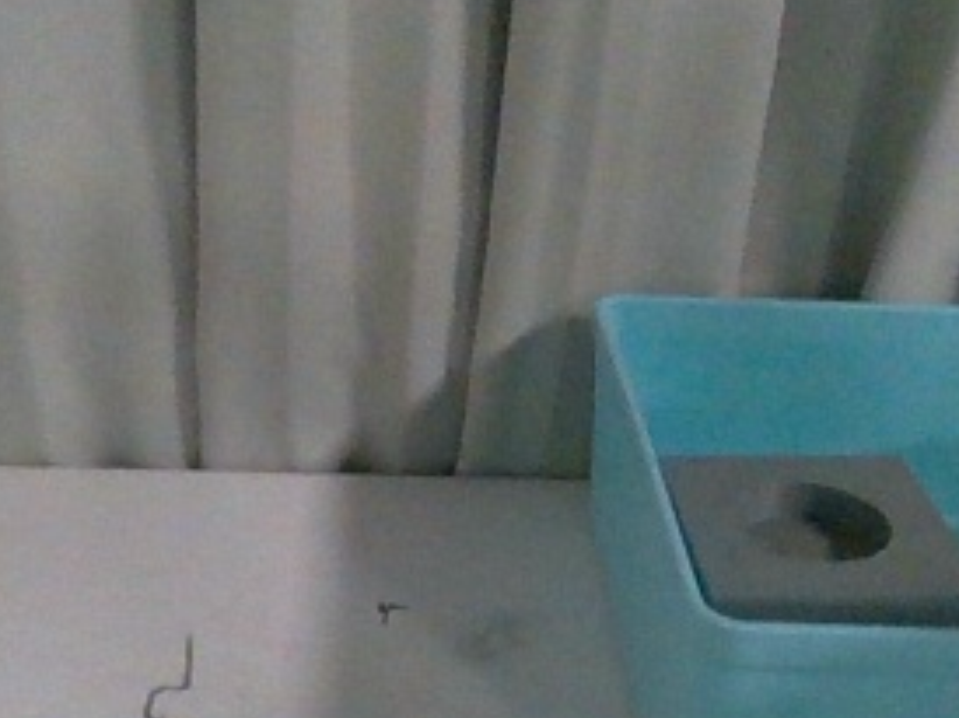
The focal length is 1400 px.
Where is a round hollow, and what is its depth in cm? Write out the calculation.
Position in the image: (817, 523)
Edge pixels: (764, 513), (891, 538)
Span in the image = sqrt((891 - 764)**2 + (538 - 513)**2) = 129 px
Physical span ~ 4.4 cm
Depth = focal length * physical span / span in the image = 1400 * 4.4 / 129 = 47.8 cm
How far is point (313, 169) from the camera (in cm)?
55.9
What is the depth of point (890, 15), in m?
0.542
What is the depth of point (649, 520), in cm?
46.6
